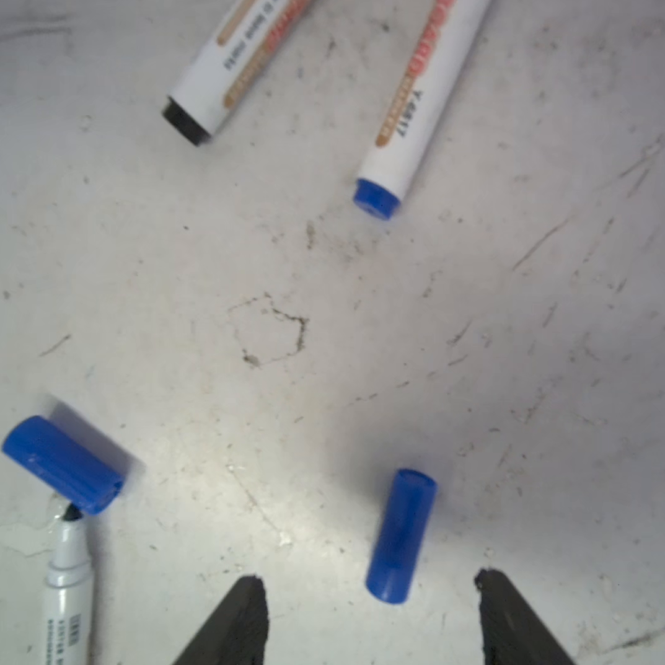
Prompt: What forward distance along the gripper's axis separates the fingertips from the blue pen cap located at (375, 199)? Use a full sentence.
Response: Looking down the gripper's axis, the fingertips are behind the blue pen cap located at (375, 199) by 5.8 cm.

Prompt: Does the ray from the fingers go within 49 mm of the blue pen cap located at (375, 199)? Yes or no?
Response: no

